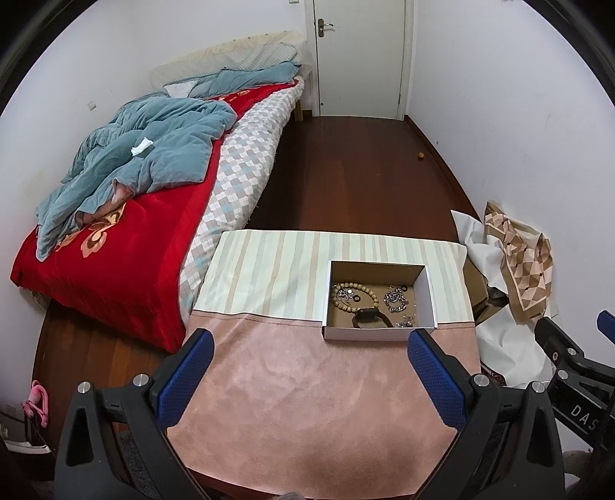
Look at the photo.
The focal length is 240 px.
Taking the spot at (x=261, y=291) as the reference, how far behind it is the spot at (x=298, y=162) in depth?
104.1 cm

Tell me the distance from the viewpoint to the spot at (x=295, y=352).
37.5 cm

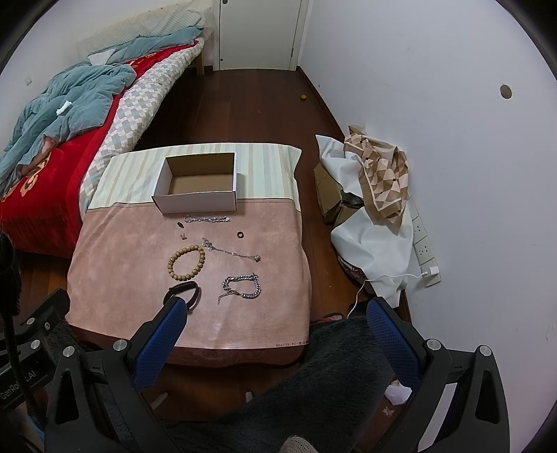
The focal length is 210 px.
Taking the spot at (x=259, y=362) as the reference, how far behind it is the spot at (x=264, y=87) in depth?
126.3 cm

Tell me the distance from the viewpoint to the spot at (x=177, y=376).
62.6 cm

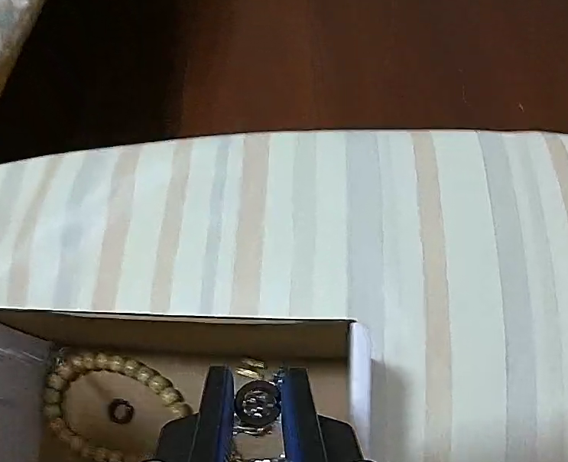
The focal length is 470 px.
Taking the spot at (x=96, y=212) as the reference, how far behind it is the spot at (x=236, y=23) in depth?
69.0 cm

Tell me the distance from the viewpoint to the spot at (x=403, y=250).
23.0 cm

